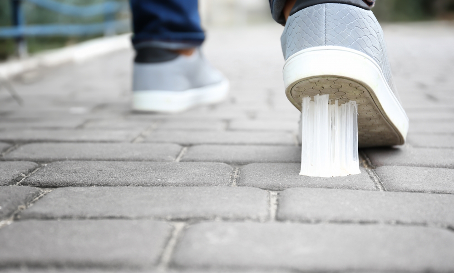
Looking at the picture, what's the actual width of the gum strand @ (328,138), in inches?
2.0 in

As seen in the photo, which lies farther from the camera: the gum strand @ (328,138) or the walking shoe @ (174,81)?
the walking shoe

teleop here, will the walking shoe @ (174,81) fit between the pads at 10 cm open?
yep

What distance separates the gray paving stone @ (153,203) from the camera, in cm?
55.2 cm

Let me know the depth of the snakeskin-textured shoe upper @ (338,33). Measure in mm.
597 mm

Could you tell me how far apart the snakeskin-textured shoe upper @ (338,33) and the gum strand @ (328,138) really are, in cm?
9.3 cm

